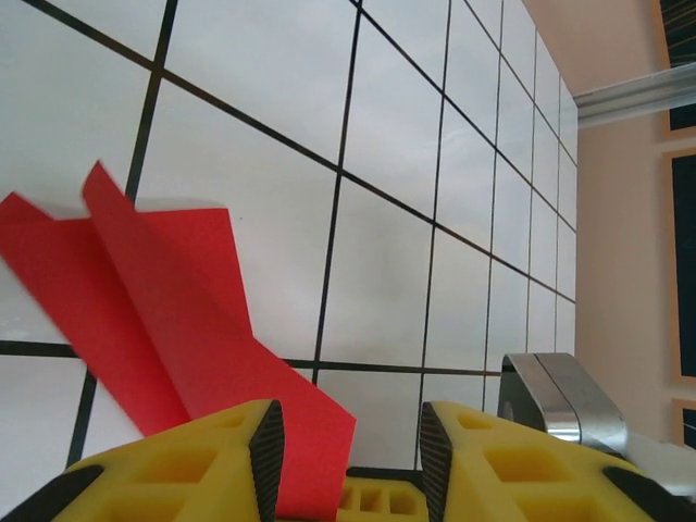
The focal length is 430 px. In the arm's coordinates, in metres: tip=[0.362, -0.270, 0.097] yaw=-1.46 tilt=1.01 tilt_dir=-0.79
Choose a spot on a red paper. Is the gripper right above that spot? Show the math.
Red paper: at (221, 369)
Where the gripper would land: (162, 378)
Offset right in the picture ≈ 0.016 m
Offset up in the picture ≈ 0.002 m
Picture right, in the arm's axes = (cos(yaw), sin(yaw)) = (cos(-1.46), sin(-1.46)) = (0.111, -0.994)
Picture up, in the arm's axes = (-sin(yaw), cos(yaw)) = (0.994, 0.111)
Move = offset right × picture right + offset up × picture up = 0.016 × (0.111, -0.994) + 0.002 × (0.994, 0.111) = (0.004, -0.016) m
New position = tip + move = (0.362, -0.270) + (0.004, -0.016) = (0.366, -0.286) m
Length of the move = √(0.004² + (-0.016)²) = 0.016 m
Lined up (within 0.02 m)? 0.016 < 0.02, so yes
